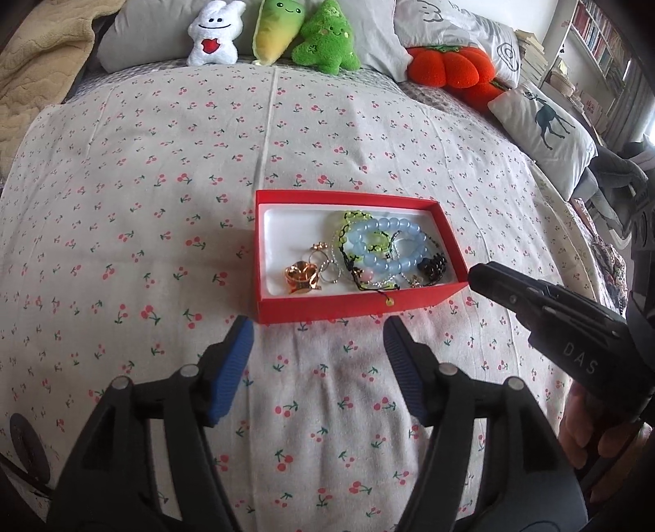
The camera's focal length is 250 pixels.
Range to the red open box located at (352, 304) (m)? About 0.180 meters
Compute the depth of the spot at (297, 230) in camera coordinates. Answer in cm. About 20.3 centimeters
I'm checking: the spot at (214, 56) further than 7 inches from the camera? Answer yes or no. Yes
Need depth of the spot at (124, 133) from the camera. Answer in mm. About 255 millimeters
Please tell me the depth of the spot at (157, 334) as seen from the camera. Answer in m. About 0.159 meters
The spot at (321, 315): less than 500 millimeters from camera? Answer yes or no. Yes
